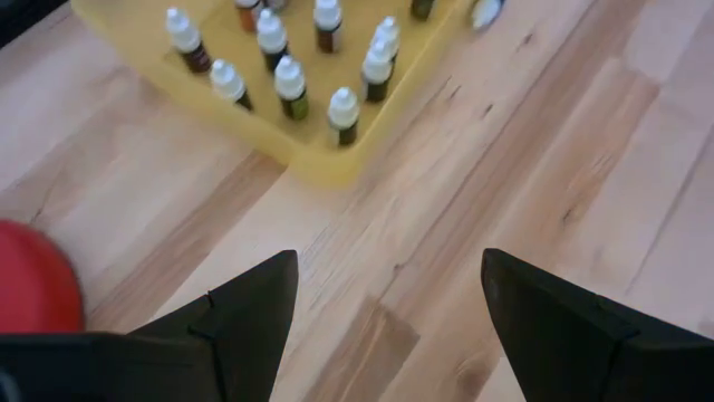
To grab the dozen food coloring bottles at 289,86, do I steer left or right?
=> The dozen food coloring bottles at 289,86 lies to the gripper's left.
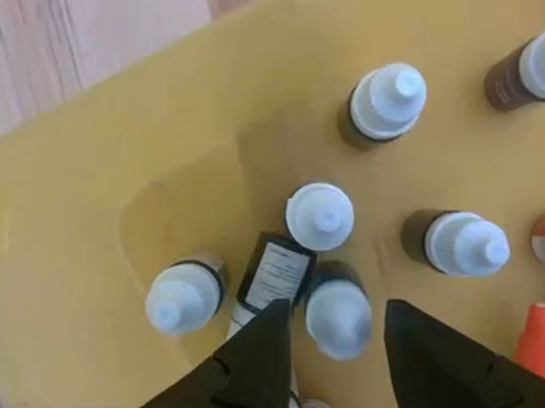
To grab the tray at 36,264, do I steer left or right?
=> The tray at 36,264 lies to the gripper's left.
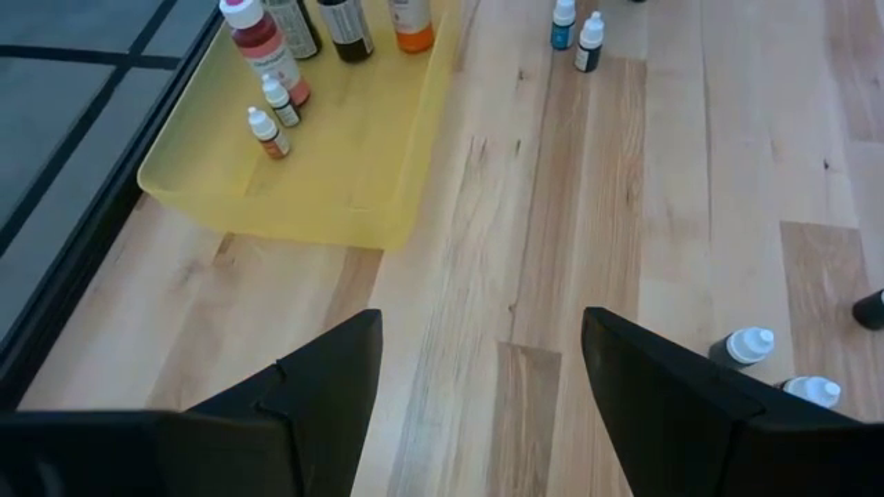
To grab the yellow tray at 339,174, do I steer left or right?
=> The yellow tray at 339,174 lies to the gripper's left.
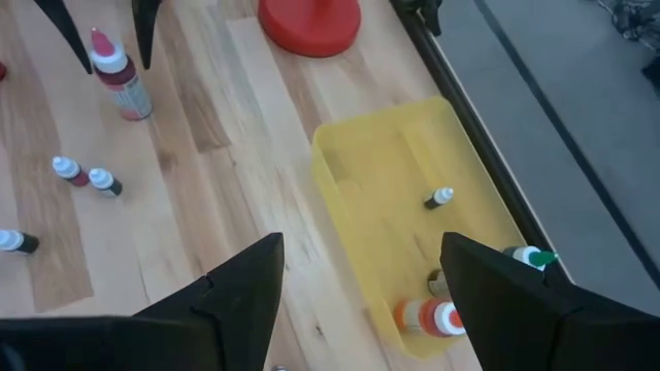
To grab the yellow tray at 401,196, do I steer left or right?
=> The yellow tray at 401,196 lies to the gripper's right.
